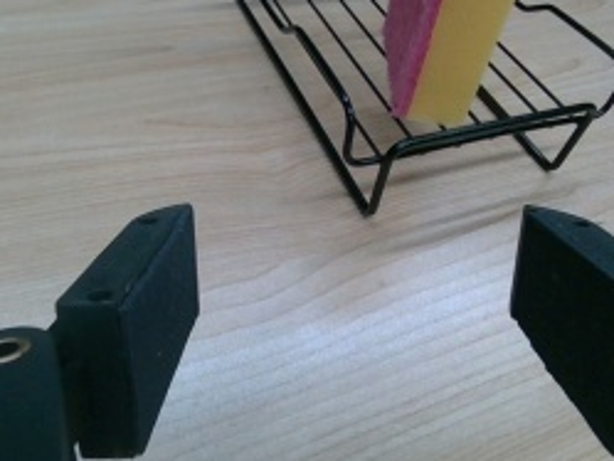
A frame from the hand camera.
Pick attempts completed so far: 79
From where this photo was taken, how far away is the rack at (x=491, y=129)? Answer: roughly 215 mm
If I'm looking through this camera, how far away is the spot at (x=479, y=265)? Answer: roughly 230 mm
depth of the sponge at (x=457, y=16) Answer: roughly 185 mm
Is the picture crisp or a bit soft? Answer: A bit soft and grainy
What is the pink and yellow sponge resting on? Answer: The sponge is resting on a black wire rack.
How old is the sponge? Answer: The photo can't show how old the sponge is.
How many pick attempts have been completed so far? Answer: So far, 79 pick attempts have been completed.
